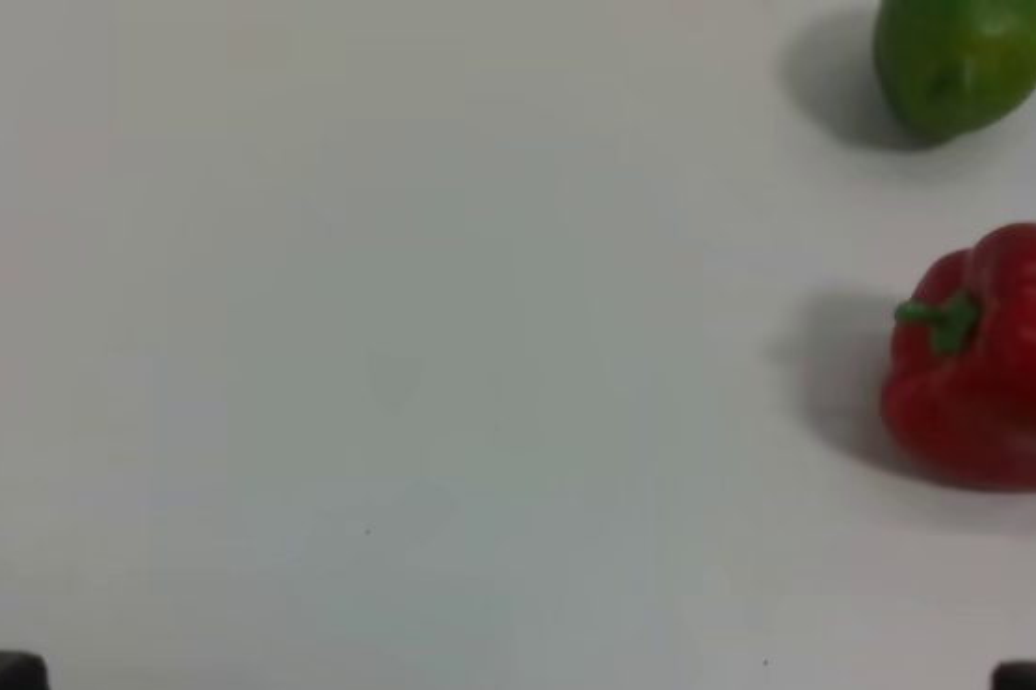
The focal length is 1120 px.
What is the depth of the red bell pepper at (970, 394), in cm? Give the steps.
Physical span ≈ 8.1 cm
Edges: (970, 250), (970, 484)
Apparent span = 484 − 250 = 234 px
Depth = focal length × physical span ÷ apparent span = 1120 × 8.1 ÷ 234 = 38.8 cm
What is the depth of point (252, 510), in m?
0.406
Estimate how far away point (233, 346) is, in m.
0.442
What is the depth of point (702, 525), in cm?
40.2
